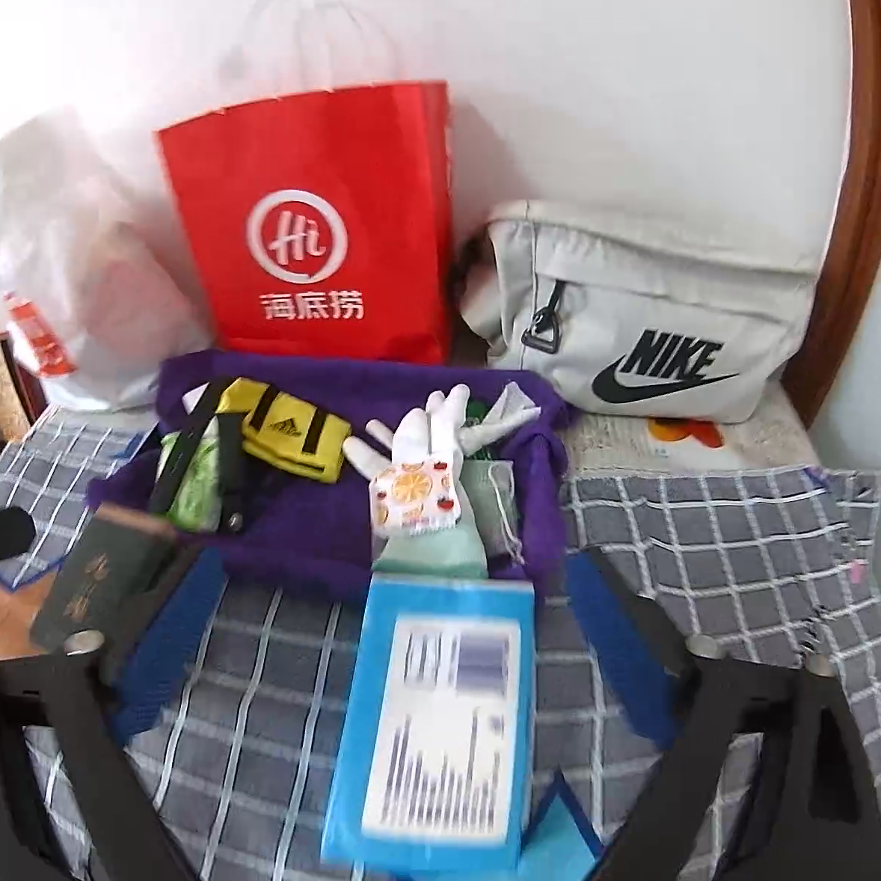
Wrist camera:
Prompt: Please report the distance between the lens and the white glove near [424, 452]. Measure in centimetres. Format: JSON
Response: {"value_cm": 33.9}

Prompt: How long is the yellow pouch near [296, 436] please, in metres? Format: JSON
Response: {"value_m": 0.107}

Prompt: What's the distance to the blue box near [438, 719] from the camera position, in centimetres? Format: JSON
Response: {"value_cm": 18.1}

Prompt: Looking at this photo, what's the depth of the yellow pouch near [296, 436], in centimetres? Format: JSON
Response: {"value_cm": 36.3}

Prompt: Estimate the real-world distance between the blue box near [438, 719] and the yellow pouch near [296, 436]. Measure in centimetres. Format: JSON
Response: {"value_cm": 24.3}

